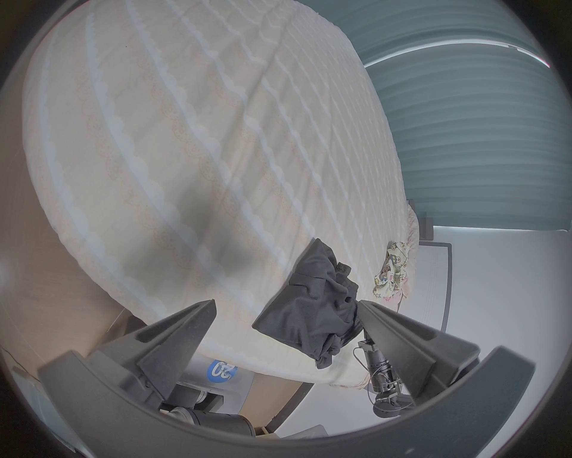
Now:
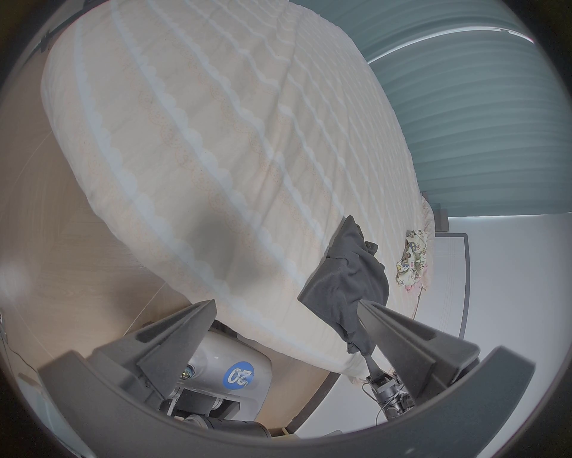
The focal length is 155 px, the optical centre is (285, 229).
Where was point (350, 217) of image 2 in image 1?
[317, 241]
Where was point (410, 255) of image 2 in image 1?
[390, 268]
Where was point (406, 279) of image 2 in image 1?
[383, 292]
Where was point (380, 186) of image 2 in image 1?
[362, 200]
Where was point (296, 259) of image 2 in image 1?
[254, 290]
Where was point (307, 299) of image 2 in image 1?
[264, 325]
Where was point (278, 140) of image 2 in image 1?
[238, 161]
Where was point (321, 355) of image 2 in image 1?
[286, 371]
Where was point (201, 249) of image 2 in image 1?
[152, 286]
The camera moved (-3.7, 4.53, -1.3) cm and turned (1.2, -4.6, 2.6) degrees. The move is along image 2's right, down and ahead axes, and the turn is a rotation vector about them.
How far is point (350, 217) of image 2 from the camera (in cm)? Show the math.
In image 1: (317, 241)
Lens distortion: small
With the camera's turn undone = (317, 241) rotated by (-1.2, 4.6, -2.6) degrees = (331, 243)
Shift in y = 243 - 217 = 26 px
Pixels from centre = 243 - 229 = 14 px
Depth = (focal length · move down - pixels from centre · move ahead) / shift = (155 · 4.53 - 14 · (-1.3)) / 26 = (702.15 - (-18.2)) / 26 = 720.35 / 26 = 27.7 cm
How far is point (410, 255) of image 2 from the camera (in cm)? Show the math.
In image 1: (390, 268)
Lens distortion: too large to triangulate
Depth by eye ≈ 55.3 cm
